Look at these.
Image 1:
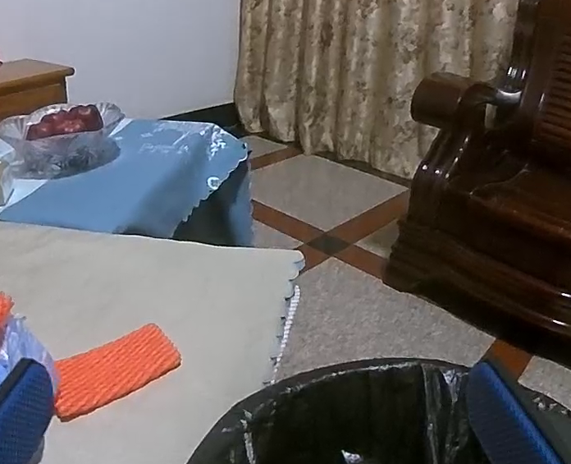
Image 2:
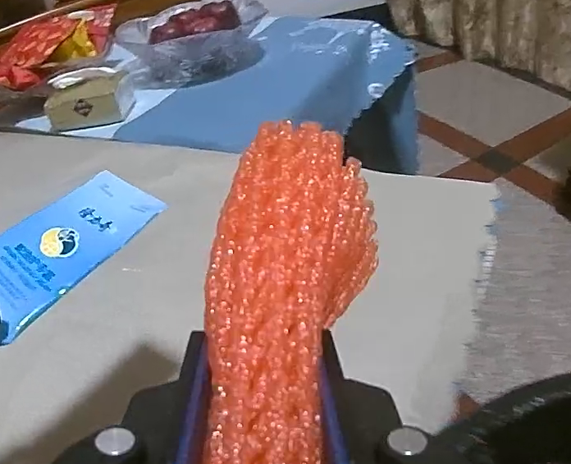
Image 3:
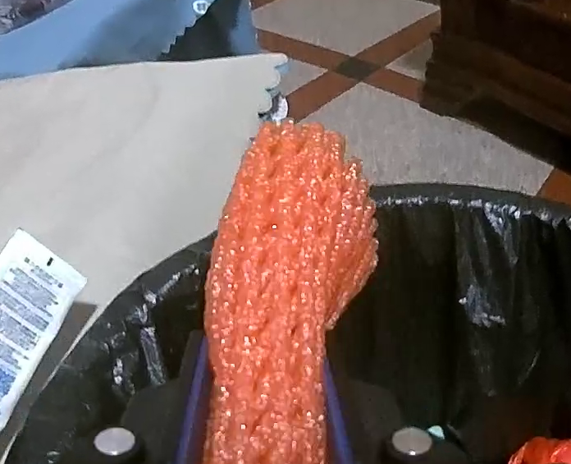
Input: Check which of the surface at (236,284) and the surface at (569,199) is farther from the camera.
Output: The surface at (569,199).
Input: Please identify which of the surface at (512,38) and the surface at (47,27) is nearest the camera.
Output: The surface at (47,27).
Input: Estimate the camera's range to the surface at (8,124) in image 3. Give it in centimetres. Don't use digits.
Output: Forty-three centimetres.
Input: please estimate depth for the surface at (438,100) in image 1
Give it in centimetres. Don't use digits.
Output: One hundred twenty-three centimetres.
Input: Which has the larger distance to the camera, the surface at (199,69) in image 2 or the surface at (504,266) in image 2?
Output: The surface at (504,266) in image 2.
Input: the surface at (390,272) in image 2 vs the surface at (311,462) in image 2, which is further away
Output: The surface at (390,272) in image 2.
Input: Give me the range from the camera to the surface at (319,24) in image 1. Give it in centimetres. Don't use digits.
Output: Two hundred twenty-seven centimetres.
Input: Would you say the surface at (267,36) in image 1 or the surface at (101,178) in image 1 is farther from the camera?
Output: The surface at (267,36) in image 1.
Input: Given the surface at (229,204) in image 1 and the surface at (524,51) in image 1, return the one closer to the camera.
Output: The surface at (229,204) in image 1.
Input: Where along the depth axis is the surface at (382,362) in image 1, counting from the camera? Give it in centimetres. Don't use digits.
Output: Forty-five centimetres.
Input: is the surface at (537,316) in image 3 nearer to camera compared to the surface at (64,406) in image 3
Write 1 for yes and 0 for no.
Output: 0
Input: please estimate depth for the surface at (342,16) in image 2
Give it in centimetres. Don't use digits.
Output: Two hundred thirty-one centimetres.
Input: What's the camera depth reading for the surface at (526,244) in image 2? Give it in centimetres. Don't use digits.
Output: One hundred twelve centimetres.
